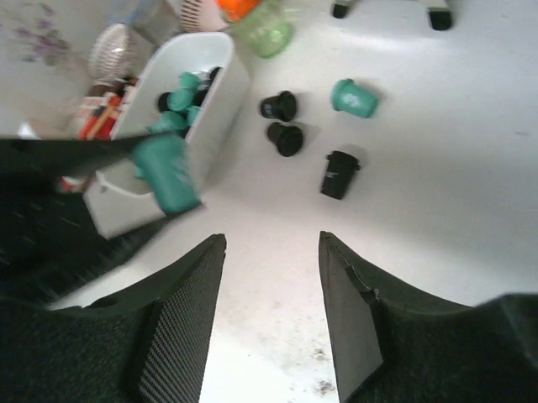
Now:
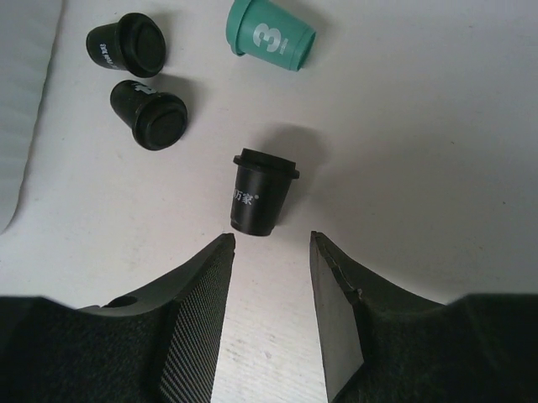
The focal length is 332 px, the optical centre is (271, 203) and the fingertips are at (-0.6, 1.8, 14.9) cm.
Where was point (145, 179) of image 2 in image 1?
[277, 173]
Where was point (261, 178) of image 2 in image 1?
[339, 166]
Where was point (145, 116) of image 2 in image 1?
[282, 135]
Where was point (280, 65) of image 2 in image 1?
[357, 115]
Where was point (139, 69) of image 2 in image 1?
[283, 116]
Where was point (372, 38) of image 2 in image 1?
[410, 102]
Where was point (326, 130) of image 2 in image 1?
[379, 149]
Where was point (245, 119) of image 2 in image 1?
[335, 143]
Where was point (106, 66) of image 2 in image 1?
[266, 116]
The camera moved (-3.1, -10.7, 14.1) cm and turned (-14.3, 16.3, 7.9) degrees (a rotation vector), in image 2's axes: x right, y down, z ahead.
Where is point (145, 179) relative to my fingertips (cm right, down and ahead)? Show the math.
In image 1: (277, 173)
Lens distortion: small
Without the rotation = (277, 173) rotated by (14.3, -16.3, -7.9) degrees = (167, 89)
Parallax in y = 89 - 179 = -90 px
Pixels from centre = 89 - 203 = -114 px
Depth = (focal length × move down - pixels from centre × move ahead) / parallax = (332 × (-10.7) - (-114) × 14.1) / (-90) = (-3552.4 - (-1607.4)) / (-90) = -1945 / (-90) = 21.6 cm
Right of the camera = (x - centre x) × depth / focal length = (145 - 271) × 21.6 / 332 = -8.2 cm
Down from the camera = (y - centre y) × depth / focal length = (179 - 203) × 21.6 / 332 = -1.6 cm
From the fingertips = (right, down, depth) - fingertips = (-8.2, -1.6, 21.6) - (-0.6, 1.8, 14.9) = (-7.6, -3.4, 6.7) cm
Between the fingers? no
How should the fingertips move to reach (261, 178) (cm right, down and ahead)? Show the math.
In image 1: (339, 166)
Lens distortion: small
Without the rotation = (339, 166) rotated by (14.3, -16.3, -7.9) degrees = (233, 76)
Parallax in y = 76 - 178 = -102 px
Pixels from centre = 76 - 203 = -127 px
Depth = (focal length × move down - pixels from centre × move ahead) / parallax = (332 × (-10.7) - (-127) × 14.1) / (-102) = (-3552.4 - (-1790.7)) / (-102) = -1761.7 / (-102) = 17.3 cm
Right of the camera = (x - centre x) × depth / focal length = (261 - 271) × 17.3 / 332 = -0.5 cm
Down from the camera = (y - centre y) × depth / focal length = (178 - 203) × 17.3 / 332 = -1.3 cm
From the fingertips = (right, down, depth) - fingertips = (-0.5, -1.3, 17.3) - (-0.6, 1.8, 14.9) = (0.1, -3.1, 2.4) cm
Between the fingers? no
